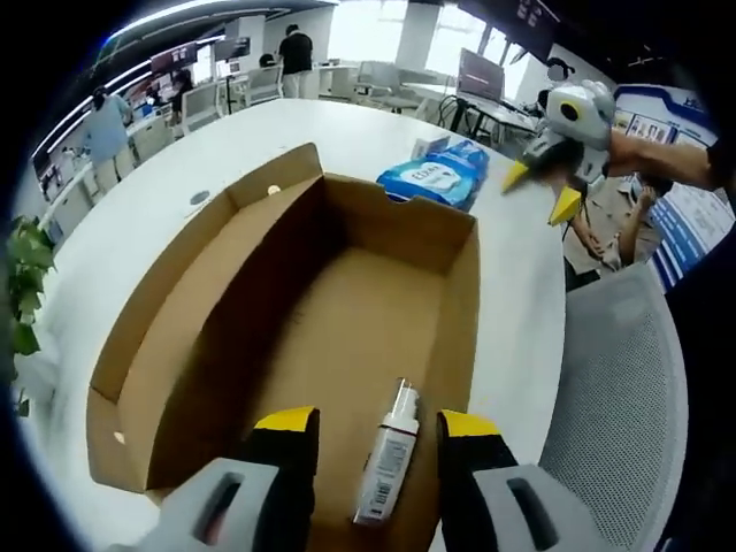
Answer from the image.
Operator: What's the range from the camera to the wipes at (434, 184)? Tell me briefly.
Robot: Along the camera's viewing axis, the wipes at (434, 184) is 30.9 cm out.
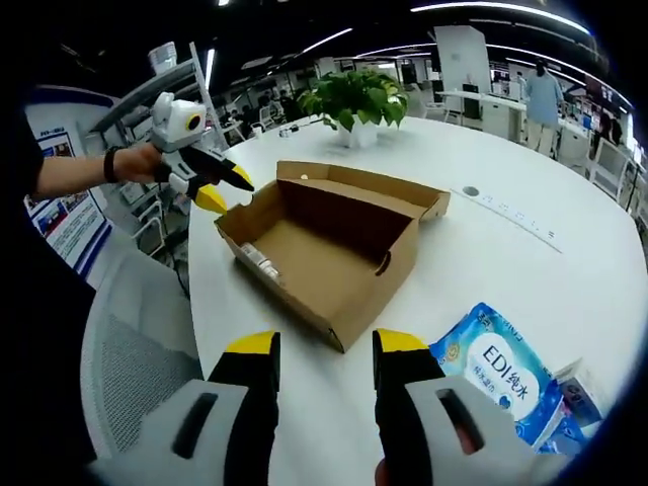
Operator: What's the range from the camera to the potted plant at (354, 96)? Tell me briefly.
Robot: Along the camera's viewing axis, the potted plant at (354, 96) is 54.0 cm out.
